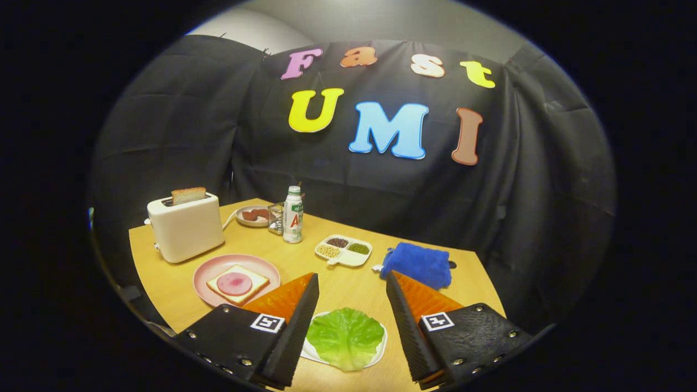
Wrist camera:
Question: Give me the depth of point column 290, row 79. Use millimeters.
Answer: I'd say 727 millimeters.

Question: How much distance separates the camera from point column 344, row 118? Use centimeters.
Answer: It's about 71.1 centimeters away.

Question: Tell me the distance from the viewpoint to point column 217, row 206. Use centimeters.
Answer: 36.5 centimeters, roughly.

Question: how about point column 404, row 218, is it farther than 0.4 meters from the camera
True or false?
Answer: true

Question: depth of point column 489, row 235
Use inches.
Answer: 21.7 inches, roughly.

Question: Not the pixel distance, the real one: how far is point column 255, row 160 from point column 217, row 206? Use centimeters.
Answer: Around 69.9 centimeters.

